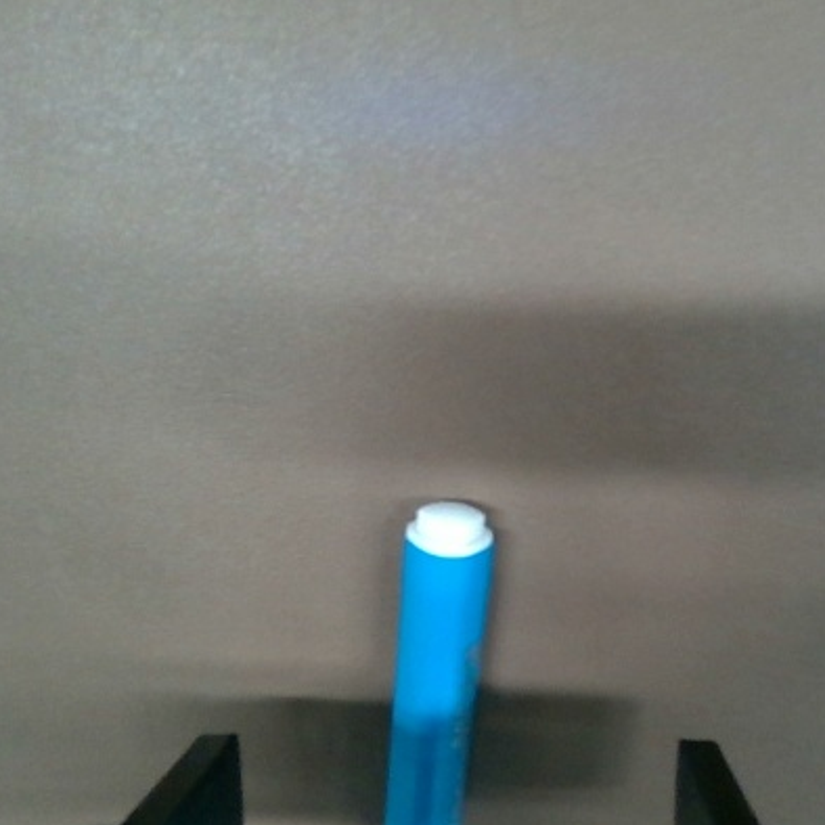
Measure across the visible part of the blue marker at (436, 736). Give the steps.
Actual span ≈ 1.5 cm
Endpoints: (390, 733), (470, 739)
Apparent span = √((470 − 390)² + (739 − 733)²) = 80 px
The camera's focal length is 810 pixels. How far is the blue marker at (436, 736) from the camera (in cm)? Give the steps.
Distance = focal length × actual span ÷ apparent span = 810 × 1.5 ÷ 80 = 15.2 cm
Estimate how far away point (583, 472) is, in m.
0.147
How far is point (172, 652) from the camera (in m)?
0.157
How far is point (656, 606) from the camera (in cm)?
15.4
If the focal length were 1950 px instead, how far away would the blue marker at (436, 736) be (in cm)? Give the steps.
Distance = focal length × actual span ÷ apparent span = 1950 × 1.5 ÷ 80 = 36.6 cm
